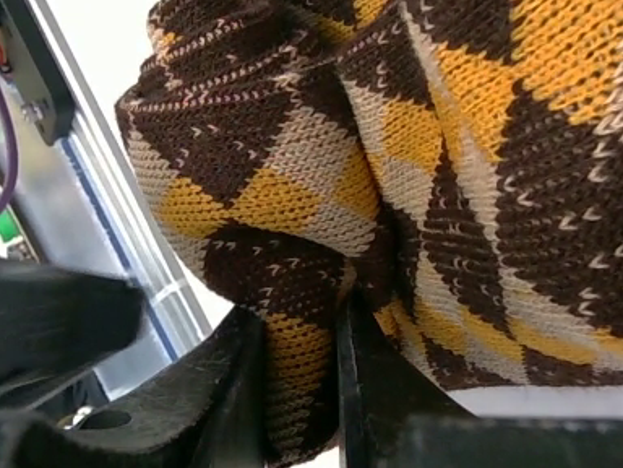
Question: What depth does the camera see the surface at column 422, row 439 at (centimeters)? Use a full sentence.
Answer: In this image, the depth of the surface at column 422, row 439 is roughly 3.3 cm.

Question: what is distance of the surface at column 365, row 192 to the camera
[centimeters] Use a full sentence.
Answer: The camera is separated from the surface at column 365, row 192 by 11.5 cm.

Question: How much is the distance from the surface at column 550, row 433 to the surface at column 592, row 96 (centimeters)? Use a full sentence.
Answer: Measured point to point, the surface at column 550, row 433 and the surface at column 592, row 96 are 4.2 cm apart.

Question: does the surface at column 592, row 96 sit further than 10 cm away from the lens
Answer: no

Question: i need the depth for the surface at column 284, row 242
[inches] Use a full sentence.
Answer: In camera coordinates, the surface at column 284, row 242 has a depth of 4.7 in.

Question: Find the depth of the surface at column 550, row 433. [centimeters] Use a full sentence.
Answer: From the viewpoint of this photo, the surface at column 550, row 433 is 3.3 cm away.

